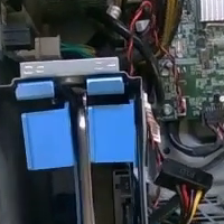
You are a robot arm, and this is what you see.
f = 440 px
Input: Where along the depth axis is the spot at (36,113), counting from the camera? (in mm) Roughly is fine. Say it as you would aloud.
Output: One hundred ninety-seven millimetres.
Input: Camera-to-disk seen at (110,186) range? (in mm) Roughly is fine. Say it as you would aloud.
Output: Two hundred four millimetres.
Input: camera to the bare blue carrier seen at (46,136) distance pls
(in mm) Roughly is fine. Say it as you would aloud.
Output: One hundred ninety-eight millimetres.
